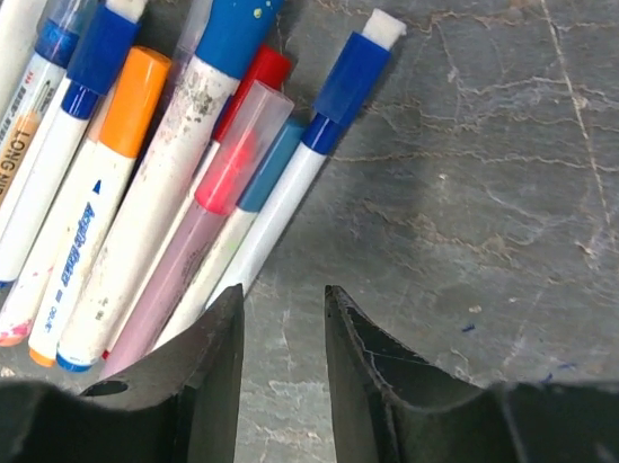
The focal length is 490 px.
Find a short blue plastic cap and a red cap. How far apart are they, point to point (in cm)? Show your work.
Short blue plastic cap: pixel (247, 19), depth ≈ 12.6 cm
Red cap: pixel (270, 69), depth ≈ 13.8 cm
Offset in the image plane ≈ 1.0 cm
Depth offset = 13.8 - 12.6 = 1.2 cm
Total distance = sqrt(offset in the image plane^2 + depth offset^2) = sqrt(1.0^2 + 1.2^2) = 1.6 cm
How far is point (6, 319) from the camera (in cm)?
17.6
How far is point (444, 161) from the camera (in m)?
0.147
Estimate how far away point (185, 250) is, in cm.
15.1
